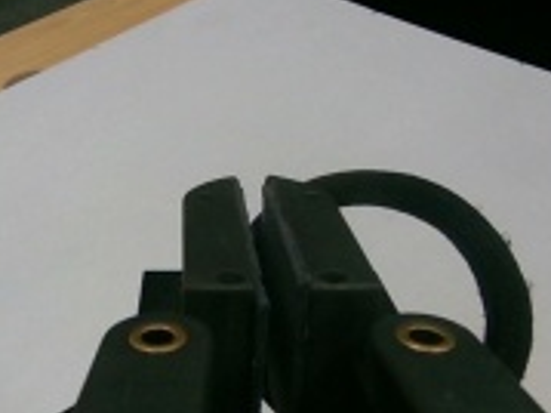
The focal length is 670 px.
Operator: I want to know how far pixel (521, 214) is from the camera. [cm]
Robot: Somewhere near 40.2 cm.
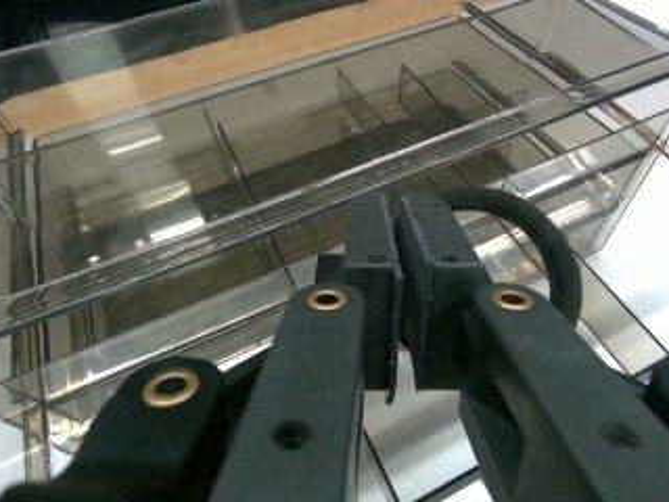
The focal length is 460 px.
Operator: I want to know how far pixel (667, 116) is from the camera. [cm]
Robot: Somewhere near 15.2 cm.
